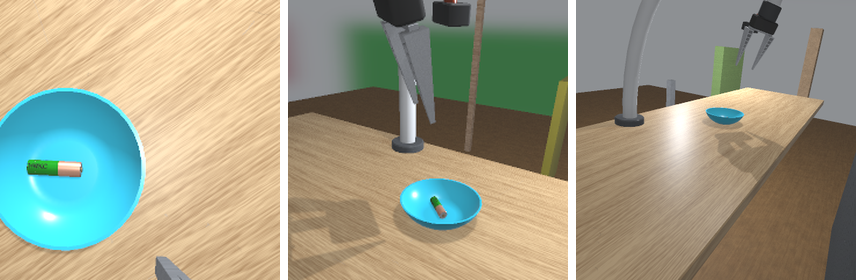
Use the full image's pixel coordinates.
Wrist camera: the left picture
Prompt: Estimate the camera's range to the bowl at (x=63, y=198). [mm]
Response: 292 millimeters

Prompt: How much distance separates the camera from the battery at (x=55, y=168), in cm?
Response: 28.2 centimeters

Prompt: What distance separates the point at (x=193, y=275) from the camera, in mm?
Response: 295 millimeters

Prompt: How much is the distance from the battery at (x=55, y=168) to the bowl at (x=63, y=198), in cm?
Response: 3.2 centimeters

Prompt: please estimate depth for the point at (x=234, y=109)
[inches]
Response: 12.7 inches

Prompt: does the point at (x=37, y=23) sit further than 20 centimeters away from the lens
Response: Yes

